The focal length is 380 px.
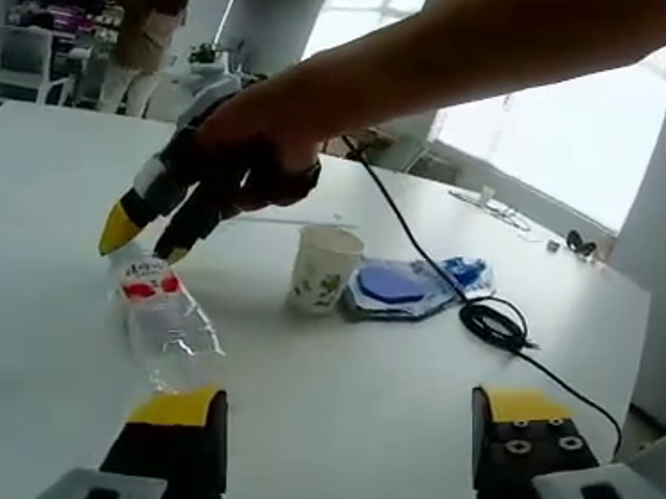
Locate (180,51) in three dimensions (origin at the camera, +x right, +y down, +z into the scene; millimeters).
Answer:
(-2430, -3046, 4982)

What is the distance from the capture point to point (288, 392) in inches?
11.09

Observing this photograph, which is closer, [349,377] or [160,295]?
[160,295]

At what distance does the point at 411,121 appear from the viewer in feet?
10.328

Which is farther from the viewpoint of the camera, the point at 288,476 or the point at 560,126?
the point at 560,126

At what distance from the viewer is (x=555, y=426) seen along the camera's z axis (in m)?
0.080

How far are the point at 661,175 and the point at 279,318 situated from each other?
2.471 m

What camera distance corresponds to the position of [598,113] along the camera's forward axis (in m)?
1.980

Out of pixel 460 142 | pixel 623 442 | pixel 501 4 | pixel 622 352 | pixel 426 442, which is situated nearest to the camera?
pixel 501 4

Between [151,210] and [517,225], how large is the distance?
157.6 cm

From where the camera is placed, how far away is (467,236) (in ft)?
3.187

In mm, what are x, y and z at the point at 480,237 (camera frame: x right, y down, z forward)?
(416, -30, 1015)

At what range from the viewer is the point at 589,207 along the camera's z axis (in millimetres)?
2086

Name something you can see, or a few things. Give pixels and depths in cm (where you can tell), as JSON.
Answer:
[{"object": "clear plastic water bottle", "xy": [171, 325]}, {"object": "paper cup", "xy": [324, 270], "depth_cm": 37.1}, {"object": "black cable", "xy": [490, 323]}]

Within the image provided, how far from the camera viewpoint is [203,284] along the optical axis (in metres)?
0.370

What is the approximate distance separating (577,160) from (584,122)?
27.7 centimetres

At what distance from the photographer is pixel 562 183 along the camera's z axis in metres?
2.237

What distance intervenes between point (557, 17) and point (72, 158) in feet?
2.203
